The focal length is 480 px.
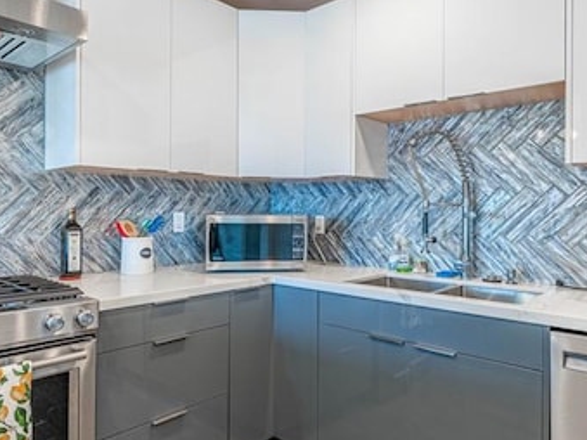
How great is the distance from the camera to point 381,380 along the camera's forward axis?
6.37ft

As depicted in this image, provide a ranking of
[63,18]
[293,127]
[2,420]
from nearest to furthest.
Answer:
[2,420] < [63,18] < [293,127]

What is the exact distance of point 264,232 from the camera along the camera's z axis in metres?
2.45

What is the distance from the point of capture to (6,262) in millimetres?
2064

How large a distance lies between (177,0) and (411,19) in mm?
1097

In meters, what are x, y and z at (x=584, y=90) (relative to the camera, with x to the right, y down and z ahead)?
(1.03, -0.46, 1.68)

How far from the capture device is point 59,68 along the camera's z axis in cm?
205

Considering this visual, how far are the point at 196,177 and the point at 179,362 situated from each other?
103 cm

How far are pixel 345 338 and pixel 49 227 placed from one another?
143 centimetres

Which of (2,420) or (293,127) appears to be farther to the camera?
(293,127)

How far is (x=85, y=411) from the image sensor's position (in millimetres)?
1601

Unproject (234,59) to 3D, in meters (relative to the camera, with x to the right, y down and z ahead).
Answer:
(-0.32, -0.86, 2.56)

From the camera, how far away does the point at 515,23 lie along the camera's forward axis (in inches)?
72.0

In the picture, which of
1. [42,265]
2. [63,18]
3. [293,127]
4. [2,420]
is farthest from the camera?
[293,127]

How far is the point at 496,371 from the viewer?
1.63m

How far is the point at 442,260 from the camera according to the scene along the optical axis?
2.40 m

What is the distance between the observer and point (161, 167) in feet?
7.34

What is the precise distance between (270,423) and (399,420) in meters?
0.73

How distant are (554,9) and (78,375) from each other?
2.10 m

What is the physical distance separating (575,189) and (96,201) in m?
2.19

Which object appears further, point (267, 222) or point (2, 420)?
point (267, 222)

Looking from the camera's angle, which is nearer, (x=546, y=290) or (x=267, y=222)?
(x=546, y=290)

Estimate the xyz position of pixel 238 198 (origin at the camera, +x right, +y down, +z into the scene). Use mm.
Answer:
(-350, -138, 3026)
